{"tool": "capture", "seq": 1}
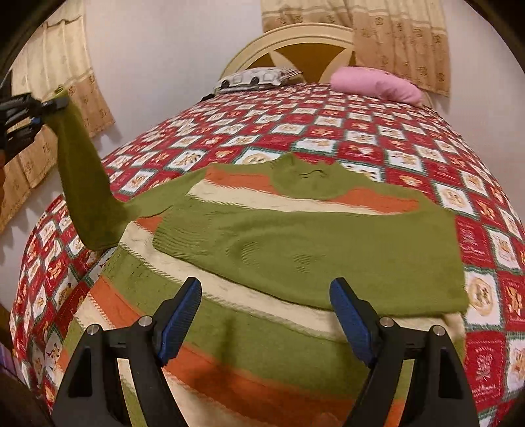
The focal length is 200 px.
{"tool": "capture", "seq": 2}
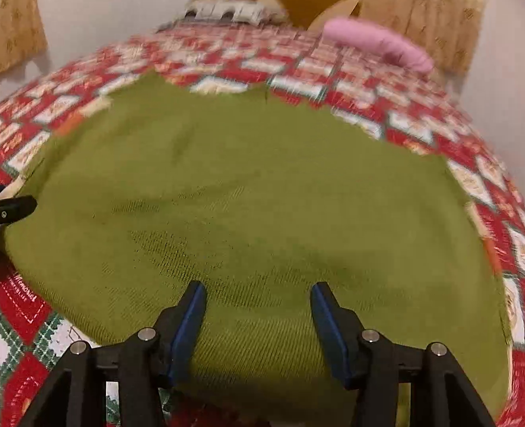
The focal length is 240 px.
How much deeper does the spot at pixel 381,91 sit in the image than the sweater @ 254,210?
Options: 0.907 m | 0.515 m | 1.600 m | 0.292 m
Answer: 0.292 m
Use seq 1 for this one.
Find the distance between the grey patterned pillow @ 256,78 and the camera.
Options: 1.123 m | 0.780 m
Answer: 1.123 m
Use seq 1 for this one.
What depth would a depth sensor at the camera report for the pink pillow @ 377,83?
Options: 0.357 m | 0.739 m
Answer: 0.739 m
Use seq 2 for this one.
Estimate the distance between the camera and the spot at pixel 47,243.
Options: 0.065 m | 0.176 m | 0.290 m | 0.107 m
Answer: 0.107 m
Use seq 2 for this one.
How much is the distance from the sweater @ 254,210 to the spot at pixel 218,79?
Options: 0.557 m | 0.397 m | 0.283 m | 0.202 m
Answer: 0.283 m
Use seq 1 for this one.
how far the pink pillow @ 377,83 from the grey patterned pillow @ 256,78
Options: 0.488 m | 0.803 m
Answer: 0.803 m
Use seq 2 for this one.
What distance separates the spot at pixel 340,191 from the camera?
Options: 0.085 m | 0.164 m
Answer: 0.164 m
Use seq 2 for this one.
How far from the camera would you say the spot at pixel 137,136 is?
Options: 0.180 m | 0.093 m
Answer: 0.180 m
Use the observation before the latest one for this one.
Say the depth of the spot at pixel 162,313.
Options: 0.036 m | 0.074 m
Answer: 0.074 m
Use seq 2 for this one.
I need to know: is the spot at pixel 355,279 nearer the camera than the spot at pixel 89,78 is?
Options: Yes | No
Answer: Yes
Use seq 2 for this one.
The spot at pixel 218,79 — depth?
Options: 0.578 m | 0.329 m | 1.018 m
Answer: 0.329 m
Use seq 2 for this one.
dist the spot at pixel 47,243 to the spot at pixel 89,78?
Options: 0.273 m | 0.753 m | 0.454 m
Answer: 0.454 m
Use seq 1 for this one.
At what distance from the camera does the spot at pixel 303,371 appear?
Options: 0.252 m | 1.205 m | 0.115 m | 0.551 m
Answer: 0.115 m
